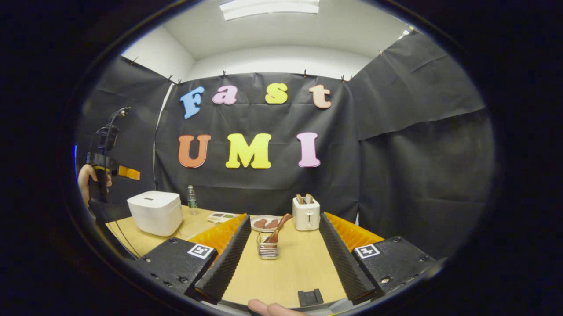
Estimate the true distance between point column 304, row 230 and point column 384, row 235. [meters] 0.57 m
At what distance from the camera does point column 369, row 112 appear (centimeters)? 86 cm
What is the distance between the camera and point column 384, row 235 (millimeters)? 616 mm
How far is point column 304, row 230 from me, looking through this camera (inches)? 25 in
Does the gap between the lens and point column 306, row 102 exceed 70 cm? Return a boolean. true
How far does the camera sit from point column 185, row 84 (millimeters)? 1027 mm
